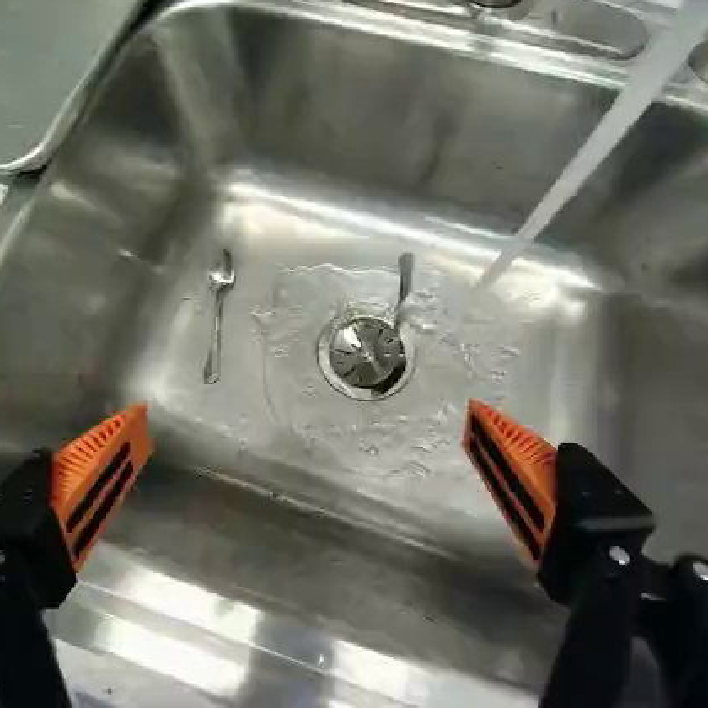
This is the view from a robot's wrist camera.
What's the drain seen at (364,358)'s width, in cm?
11 centimetres.
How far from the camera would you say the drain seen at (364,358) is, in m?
0.47 metres.
